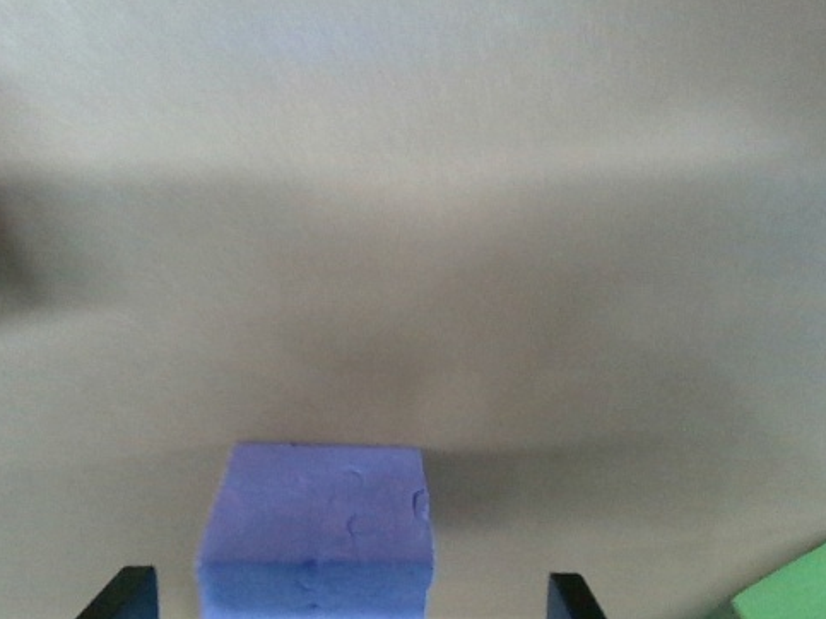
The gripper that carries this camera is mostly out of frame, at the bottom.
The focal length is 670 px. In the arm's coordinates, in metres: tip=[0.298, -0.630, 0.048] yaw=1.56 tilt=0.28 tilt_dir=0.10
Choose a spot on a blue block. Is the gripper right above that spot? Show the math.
Blue block: at (315, 549)
Where the gripper would land: (353, 606)
Offset right in the picture ≈ -0.008 m
Offset up in the picture ≈ 0.018 m
Picture right, in the arm's axes = (cos(yaw), sin(yaw)) = (cos(1.56), sin(1.56)) = (0.011, 1.000)
Picture up, in the arm's axes = (-sin(yaw), cos(yaw)) = (-1.000, 0.011)
Move = offset right * picture right + offset up * picture up = -0.008 * (0.011, 1.000) + 0.018 * (-1.000, 0.011) = (-0.018, -0.008) m
New position = tip + move = (0.298, -0.630) + (-0.018, -0.008) = (0.280, -0.638) m
Length of the move = sqrt((-0.018)^2 + (-0.008)^2) = 0.01970 m
Lined up (within 0.02 m)? 0.01970 < 0.02, so yes
